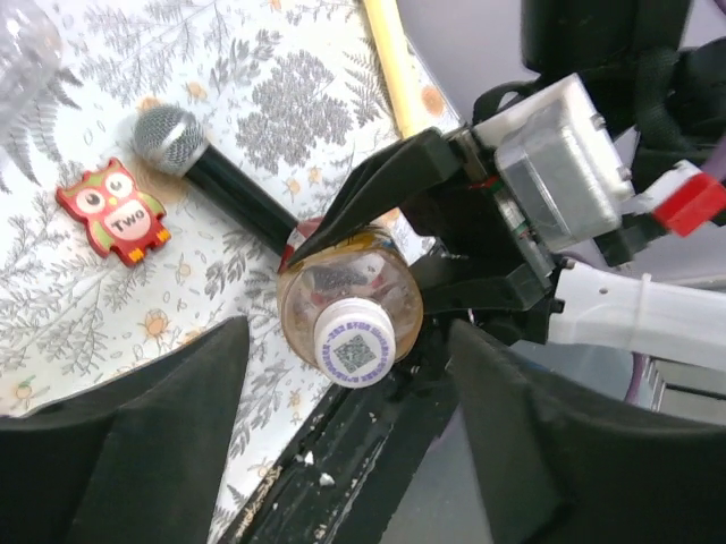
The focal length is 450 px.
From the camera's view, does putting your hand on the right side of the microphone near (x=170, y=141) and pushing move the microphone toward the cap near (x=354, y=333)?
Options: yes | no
no
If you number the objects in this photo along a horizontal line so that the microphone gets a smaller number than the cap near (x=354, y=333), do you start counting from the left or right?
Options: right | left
left
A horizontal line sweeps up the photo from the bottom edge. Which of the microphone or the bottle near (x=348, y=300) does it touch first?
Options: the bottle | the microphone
the bottle
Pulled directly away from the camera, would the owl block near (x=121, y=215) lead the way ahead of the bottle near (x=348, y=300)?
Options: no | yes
yes
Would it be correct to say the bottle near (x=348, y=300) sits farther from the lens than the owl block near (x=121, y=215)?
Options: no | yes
no
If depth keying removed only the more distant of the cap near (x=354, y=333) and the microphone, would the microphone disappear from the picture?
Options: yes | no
yes
